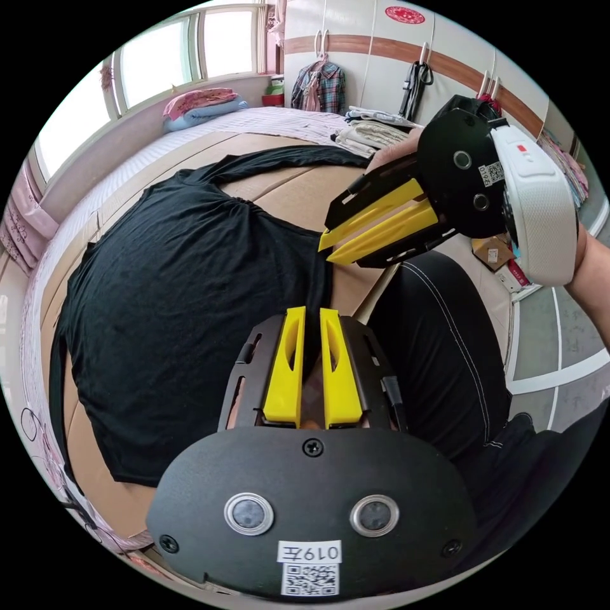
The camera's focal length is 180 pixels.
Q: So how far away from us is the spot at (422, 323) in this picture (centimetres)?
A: Around 29.3 cm.
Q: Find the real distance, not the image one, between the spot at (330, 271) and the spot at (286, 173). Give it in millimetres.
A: That's roughly 363 mm.
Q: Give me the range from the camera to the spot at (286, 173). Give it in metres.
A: Approximately 0.429 m.
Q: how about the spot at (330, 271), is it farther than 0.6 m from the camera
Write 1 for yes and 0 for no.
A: 0
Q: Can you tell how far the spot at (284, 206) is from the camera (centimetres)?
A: Depth: 36.6 cm.
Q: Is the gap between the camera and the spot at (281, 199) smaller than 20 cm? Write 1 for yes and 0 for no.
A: 0
